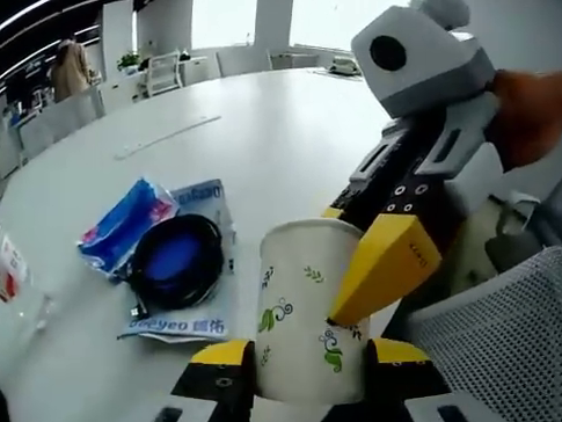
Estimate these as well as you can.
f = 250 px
The z-distance from the camera to the white paper cup near (298, 306) is 0.090 meters.
A string stretched from the dark blue round bowl near (176, 262) to the blue tissue pack near (124, 225) would measure 0.093 meters.
Between the blue tissue pack near (124, 225) and the flat pale-blue printed packet near (182, 327), the one that comes first in depth is the flat pale-blue printed packet.
